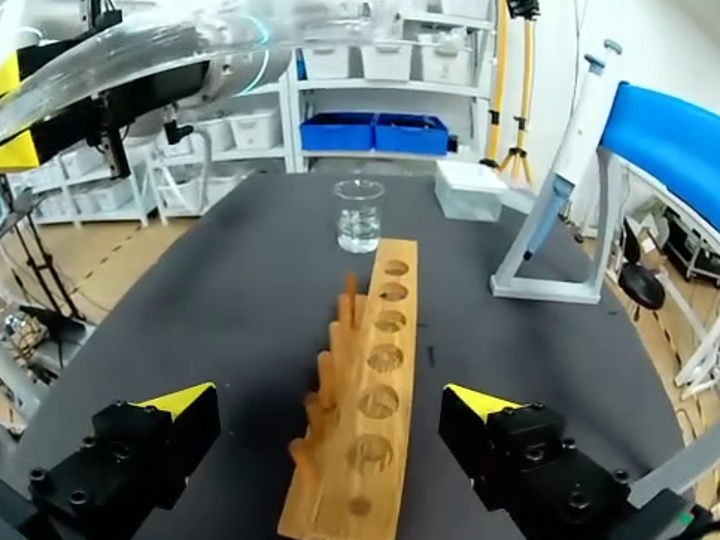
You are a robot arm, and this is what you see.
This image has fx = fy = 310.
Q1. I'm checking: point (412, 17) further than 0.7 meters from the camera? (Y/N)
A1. Y

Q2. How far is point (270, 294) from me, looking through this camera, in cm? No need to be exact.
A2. It's about 35 centimeters away.

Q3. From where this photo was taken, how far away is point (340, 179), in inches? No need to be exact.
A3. The depth is 26 inches.

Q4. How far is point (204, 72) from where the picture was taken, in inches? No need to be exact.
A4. 8 inches from the camera.

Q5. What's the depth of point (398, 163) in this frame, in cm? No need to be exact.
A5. Its depth is about 207 centimeters.

